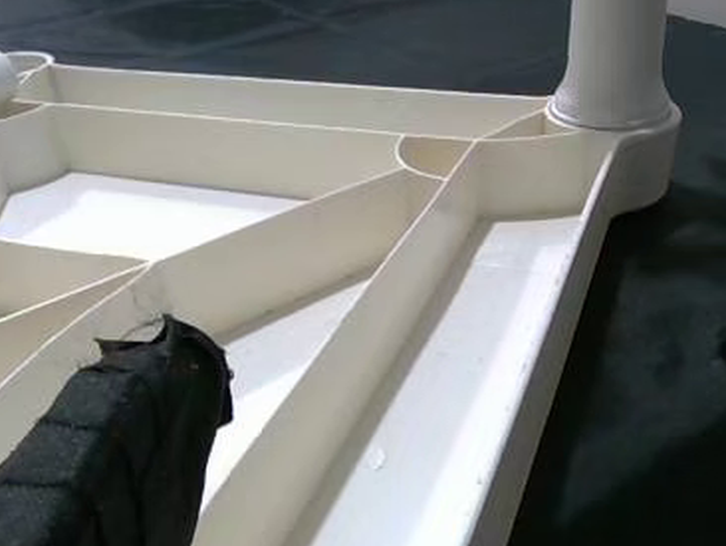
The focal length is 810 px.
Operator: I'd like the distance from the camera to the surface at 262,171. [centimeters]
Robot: Maybe 36.3 centimeters.
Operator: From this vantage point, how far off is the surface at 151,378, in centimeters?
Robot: Around 8.2 centimeters.
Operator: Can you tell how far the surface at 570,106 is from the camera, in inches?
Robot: It's 12.9 inches away.
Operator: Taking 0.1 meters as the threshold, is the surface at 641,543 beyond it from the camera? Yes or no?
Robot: yes
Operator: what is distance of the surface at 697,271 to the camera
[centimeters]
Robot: Looks like 28.4 centimeters.
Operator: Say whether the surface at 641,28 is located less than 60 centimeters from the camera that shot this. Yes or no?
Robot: yes
